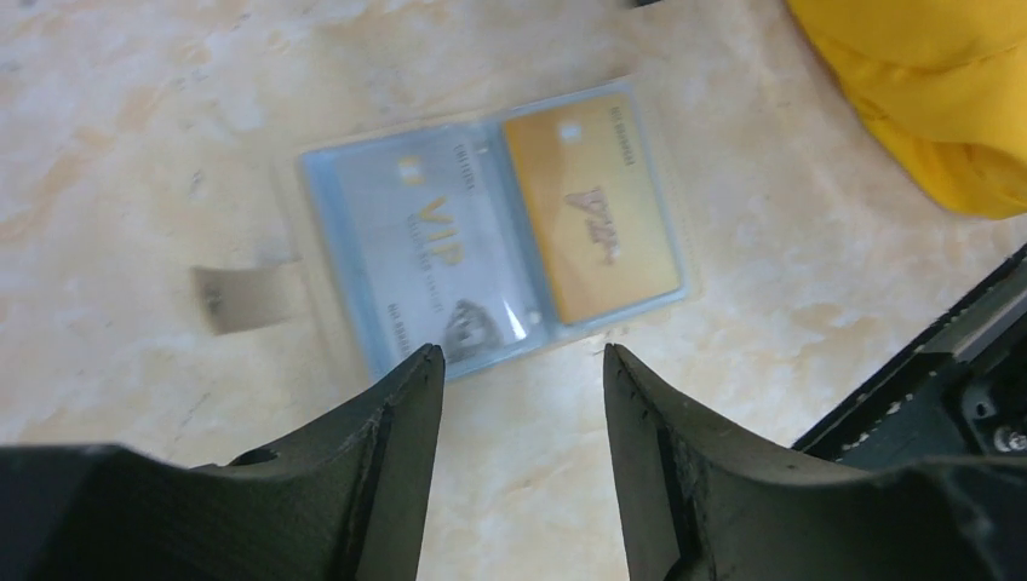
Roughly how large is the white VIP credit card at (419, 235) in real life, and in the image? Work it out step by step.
True size ≈ 9.0 cm
Edges: (388, 138), (460, 364)
Size in the image = sqrt((460 - 388)^2 + (364 - 138)^2) = 237 px
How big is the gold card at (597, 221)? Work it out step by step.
True size ≈ 8.6 cm
Edges: (564, 105), (622, 306)
Size in the image = sqrt((622 - 564)^2 + (306 - 105)^2) = 209 px
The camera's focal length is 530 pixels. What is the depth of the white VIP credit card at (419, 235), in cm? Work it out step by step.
Distance = focal length * true size / size in the image = 530 * 9.0 / 237 = 20.1 cm
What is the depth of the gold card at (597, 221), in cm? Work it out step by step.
Distance = focal length * true size / size in the image = 530 * 8.6 / 209 = 21.8 cm
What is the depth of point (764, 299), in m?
0.25
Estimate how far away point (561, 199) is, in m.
0.21
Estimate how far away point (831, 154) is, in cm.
26.4
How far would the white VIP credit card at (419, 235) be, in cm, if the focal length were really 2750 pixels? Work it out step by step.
Distance = focal length * true size / size in the image = 2750 * 9.0 / 237 = 104.4 cm
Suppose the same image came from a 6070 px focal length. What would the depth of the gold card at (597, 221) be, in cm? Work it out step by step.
Distance = focal length * true size / size in the image = 6070 * 8.6 / 209 = 249.8 cm
